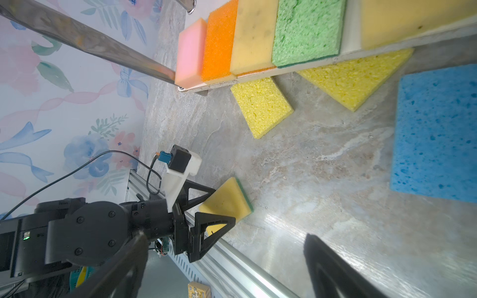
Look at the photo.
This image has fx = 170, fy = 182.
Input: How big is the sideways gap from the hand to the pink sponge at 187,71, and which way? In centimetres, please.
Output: 7.9 cm to the left
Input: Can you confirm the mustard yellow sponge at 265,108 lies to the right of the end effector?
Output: Yes
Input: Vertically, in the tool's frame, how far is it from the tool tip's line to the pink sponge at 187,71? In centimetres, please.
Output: 6.9 cm up
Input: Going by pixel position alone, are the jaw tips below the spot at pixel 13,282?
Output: No
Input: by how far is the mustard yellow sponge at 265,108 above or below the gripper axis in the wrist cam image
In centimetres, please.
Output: 1.7 cm up
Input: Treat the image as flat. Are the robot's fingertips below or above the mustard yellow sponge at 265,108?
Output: Below
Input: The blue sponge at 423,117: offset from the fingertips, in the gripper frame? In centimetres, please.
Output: 20.3 cm to the right; 3.8 cm up; 10.9 cm forward
